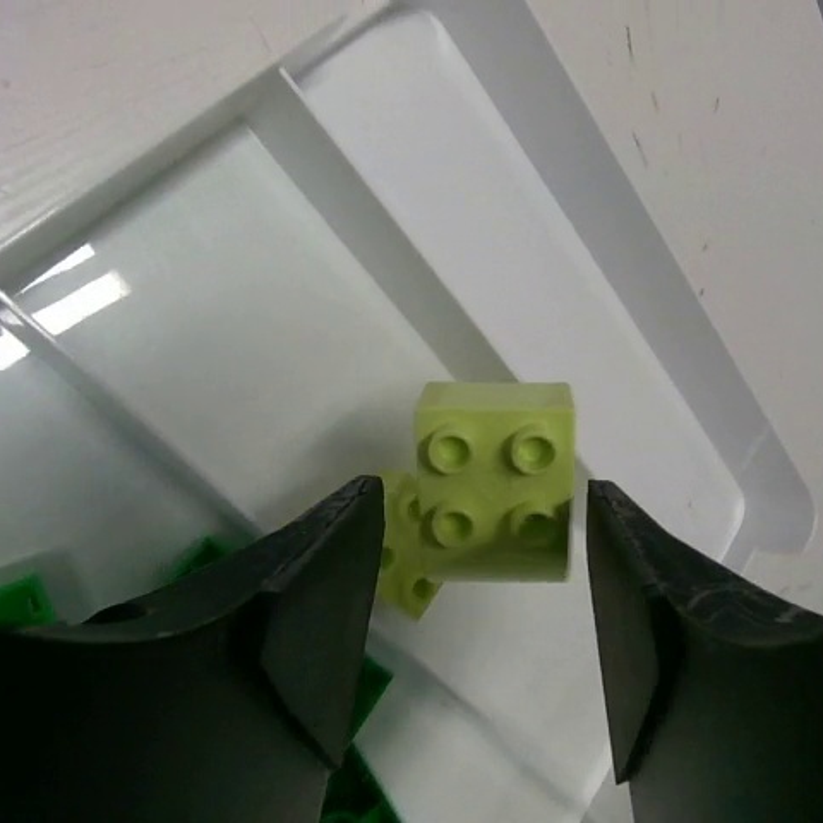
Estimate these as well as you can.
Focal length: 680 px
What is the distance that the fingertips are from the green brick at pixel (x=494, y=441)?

0.7 inches

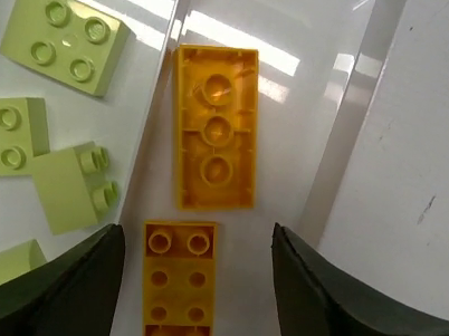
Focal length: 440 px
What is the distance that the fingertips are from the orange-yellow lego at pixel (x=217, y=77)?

2.6 inches

